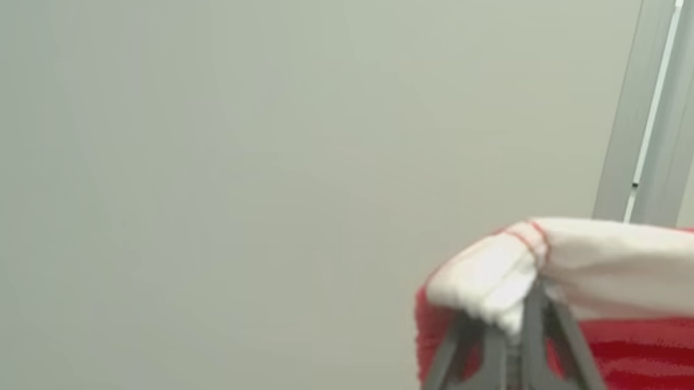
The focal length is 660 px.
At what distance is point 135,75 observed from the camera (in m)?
0.49

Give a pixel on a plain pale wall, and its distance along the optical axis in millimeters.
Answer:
[28, 203], 493 millimeters

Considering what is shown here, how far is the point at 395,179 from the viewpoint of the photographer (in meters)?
0.50

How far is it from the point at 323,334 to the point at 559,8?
30.5 cm

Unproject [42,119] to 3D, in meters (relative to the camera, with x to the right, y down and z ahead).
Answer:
(-0.200, -0.048, 0.490)

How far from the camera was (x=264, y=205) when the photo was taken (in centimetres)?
49.6

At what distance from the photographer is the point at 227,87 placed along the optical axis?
1.608ft

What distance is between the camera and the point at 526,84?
493 millimetres

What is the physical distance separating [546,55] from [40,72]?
1.151 ft

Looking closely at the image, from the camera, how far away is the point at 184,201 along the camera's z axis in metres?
0.49

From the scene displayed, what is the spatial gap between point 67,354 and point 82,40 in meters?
0.22

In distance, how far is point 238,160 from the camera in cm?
49.3

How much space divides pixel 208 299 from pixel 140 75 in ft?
0.53

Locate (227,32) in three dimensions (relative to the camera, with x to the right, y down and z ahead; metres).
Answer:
(-0.079, -0.110, 0.488)

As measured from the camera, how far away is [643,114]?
0.50m
